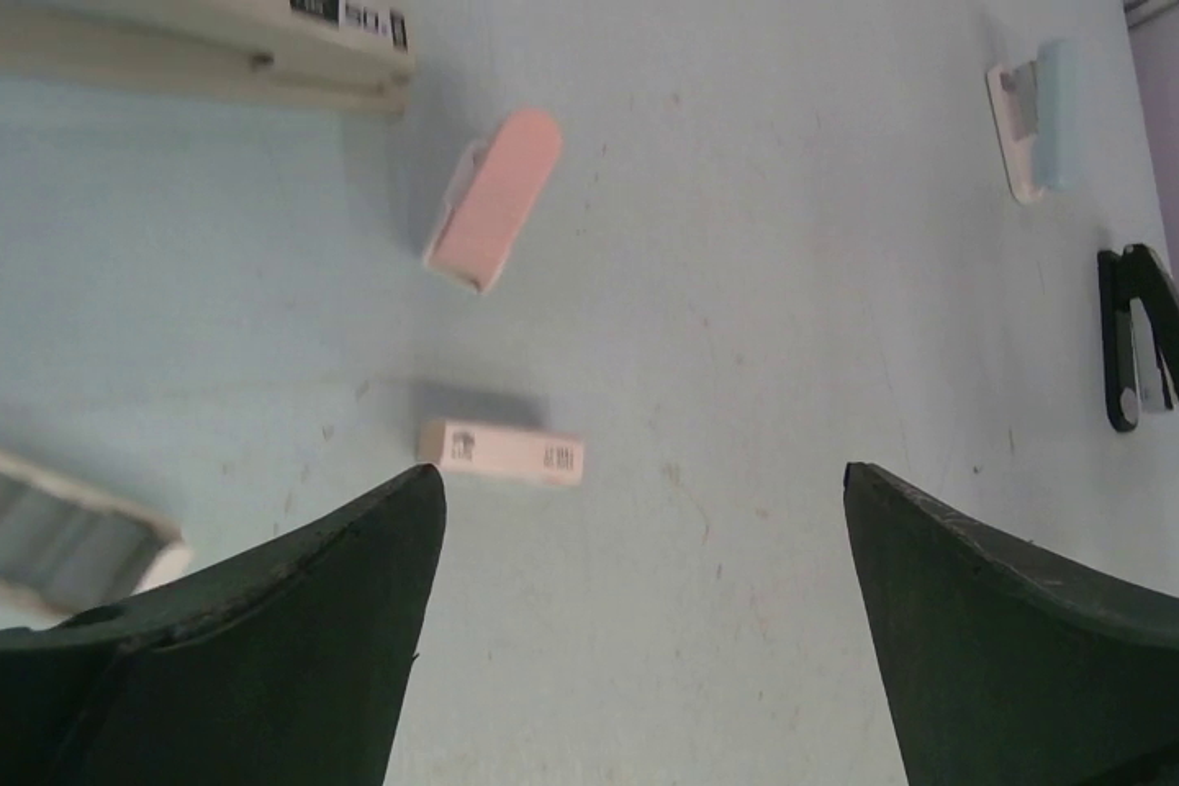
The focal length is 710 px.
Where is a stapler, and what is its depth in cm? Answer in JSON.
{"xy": [1160, 361], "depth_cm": 54.2}
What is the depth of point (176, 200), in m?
0.230
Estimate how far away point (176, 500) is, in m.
0.218
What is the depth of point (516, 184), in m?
0.248
